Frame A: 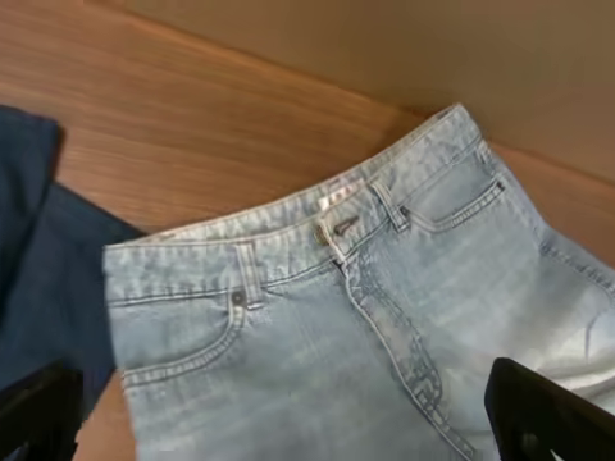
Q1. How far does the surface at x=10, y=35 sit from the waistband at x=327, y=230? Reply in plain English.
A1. That's roughly 28.4 centimeters.

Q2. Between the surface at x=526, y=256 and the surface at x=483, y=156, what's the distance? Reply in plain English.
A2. Close to 10.8 centimeters.

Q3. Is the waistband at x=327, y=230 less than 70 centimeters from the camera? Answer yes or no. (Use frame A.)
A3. Yes

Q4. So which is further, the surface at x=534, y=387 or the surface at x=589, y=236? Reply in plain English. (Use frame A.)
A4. The surface at x=589, y=236 is farther.

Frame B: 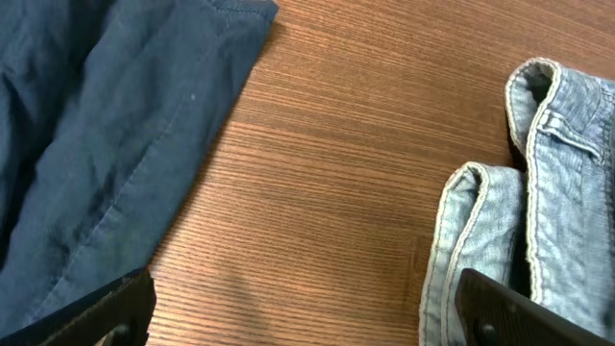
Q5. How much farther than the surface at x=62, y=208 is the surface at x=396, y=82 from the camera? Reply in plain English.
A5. Approximately 5.8 centimeters.

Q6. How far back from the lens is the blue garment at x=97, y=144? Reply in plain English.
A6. About 14.4 centimeters from the camera.

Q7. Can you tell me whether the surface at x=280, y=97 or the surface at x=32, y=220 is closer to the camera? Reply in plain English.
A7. The surface at x=32, y=220 is the nearer one.

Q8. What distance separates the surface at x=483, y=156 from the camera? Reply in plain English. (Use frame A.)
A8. 42.3 centimeters.

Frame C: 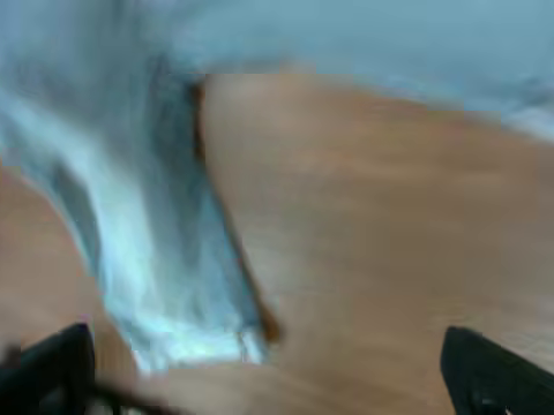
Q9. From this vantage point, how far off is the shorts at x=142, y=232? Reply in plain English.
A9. Close to 38.8 centimeters.

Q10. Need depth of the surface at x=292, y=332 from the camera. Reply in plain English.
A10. I'd estimate 36.9 centimeters.

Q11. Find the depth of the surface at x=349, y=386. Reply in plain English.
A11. The camera is 36.4 centimeters from the surface at x=349, y=386.

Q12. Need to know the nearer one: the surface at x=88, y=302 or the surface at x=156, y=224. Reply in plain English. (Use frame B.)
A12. That would be the surface at x=88, y=302.

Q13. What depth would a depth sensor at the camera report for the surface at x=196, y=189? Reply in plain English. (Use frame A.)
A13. About 32.3 centimeters from the camera.

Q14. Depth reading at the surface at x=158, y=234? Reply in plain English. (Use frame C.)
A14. Roughly 38.6 centimeters.

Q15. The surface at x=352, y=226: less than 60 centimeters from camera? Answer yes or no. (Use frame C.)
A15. Yes

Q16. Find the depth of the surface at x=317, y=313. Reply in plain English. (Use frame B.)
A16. It's roughly 16.1 centimeters from the lens.

